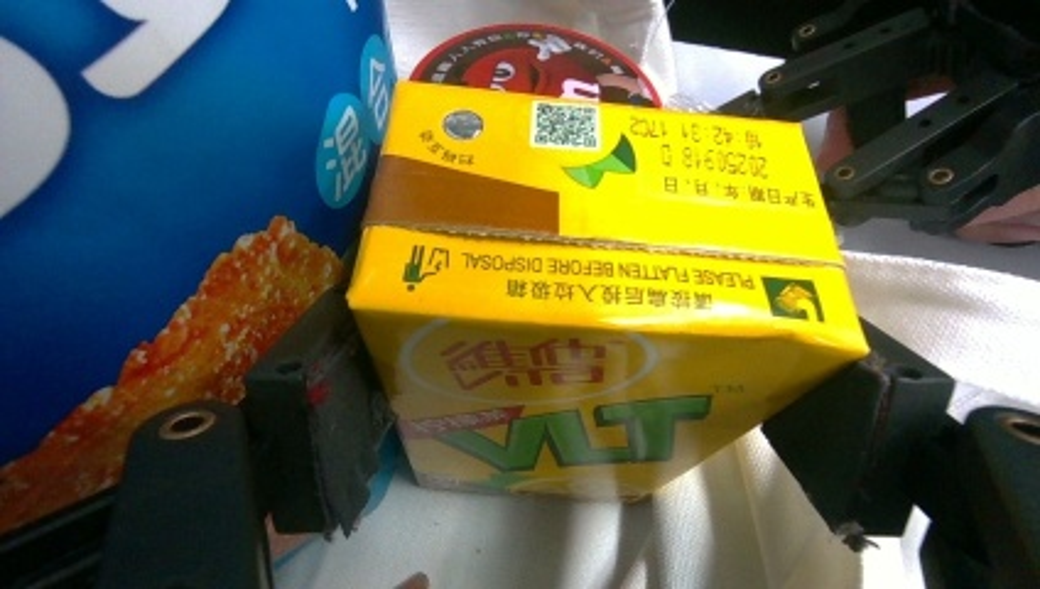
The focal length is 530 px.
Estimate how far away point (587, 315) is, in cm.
6.0
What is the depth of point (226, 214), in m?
0.062
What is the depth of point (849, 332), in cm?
6.2
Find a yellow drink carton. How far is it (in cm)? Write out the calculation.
Position in the image: (594, 288)
Edges: (355, 274), (852, 301)
Size in pixels = √((852 − 355)² + (301 − 274)²) = 498 px
Actual size ≈ 5.9 cm
Depth = focal length × actual size / size in pixels = 530 × 5.9 / 498 = 6.3 cm
